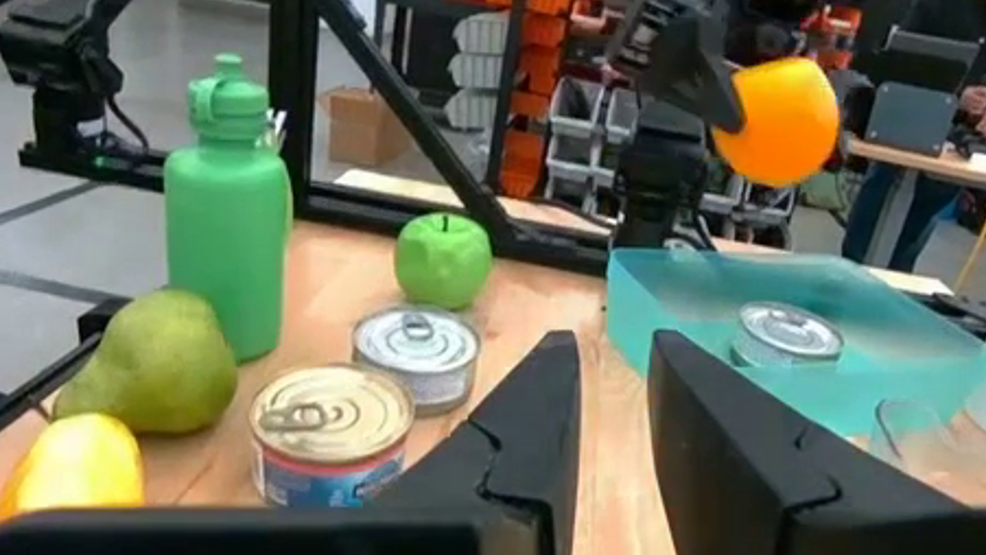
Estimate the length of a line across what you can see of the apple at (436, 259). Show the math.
Real size ≈ 7.7 cm
Edges: (394, 251), (489, 269)
Apparent size = sqrt((489 - 394)^2 + (269 - 251)^2) = 97 px
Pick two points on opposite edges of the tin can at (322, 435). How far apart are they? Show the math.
Real size ≈ 7.4 cm
Edges: (254, 435), (405, 435)
Apparent size = 405 - 254 = 151 px
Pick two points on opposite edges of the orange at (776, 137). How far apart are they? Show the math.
Real size ≈ 6.9 cm
Edges: (776, 62), (776, 184)
Apparent size = 184 - 62 = 122 px
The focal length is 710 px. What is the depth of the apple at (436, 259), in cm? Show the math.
Depth = focal length * real size / apparent size = 710 * 7.7 / 97 = 56.4 cm
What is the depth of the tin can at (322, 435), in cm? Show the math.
Depth = focal length * real size / apparent size = 710 * 7.4 / 151 = 34.8 cm
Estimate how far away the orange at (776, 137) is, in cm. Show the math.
Depth = focal length * real size / apparent size = 710 * 6.9 / 122 = 40.2 cm
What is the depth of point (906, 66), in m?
2.06
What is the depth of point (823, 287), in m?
0.66
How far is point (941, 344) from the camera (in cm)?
55.7
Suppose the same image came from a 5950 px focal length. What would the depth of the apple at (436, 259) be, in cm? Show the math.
Depth = focal length * real size / apparent size = 5950 * 7.7 / 97 = 472.3 cm
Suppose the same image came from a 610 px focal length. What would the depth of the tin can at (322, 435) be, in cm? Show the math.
Depth = focal length * real size / apparent size = 610 * 7.4 / 151 = 29.9 cm
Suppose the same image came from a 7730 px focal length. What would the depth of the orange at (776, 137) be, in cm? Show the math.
Depth = focal length * real size / apparent size = 7730 * 6.9 / 122 = 437.2 cm
